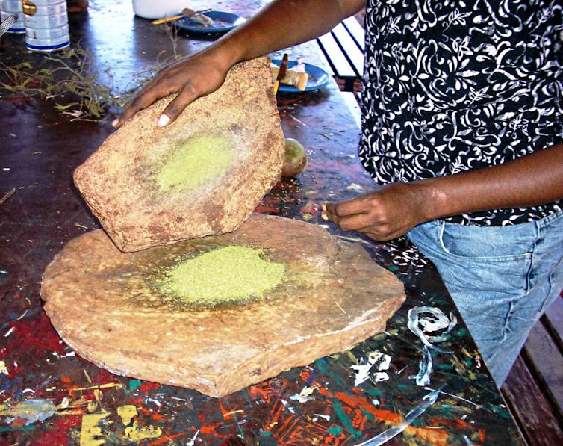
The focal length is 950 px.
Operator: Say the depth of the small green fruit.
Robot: 5.5 ft
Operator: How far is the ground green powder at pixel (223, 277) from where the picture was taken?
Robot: 4.6 ft
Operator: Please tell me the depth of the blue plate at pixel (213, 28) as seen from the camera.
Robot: 7.9 ft
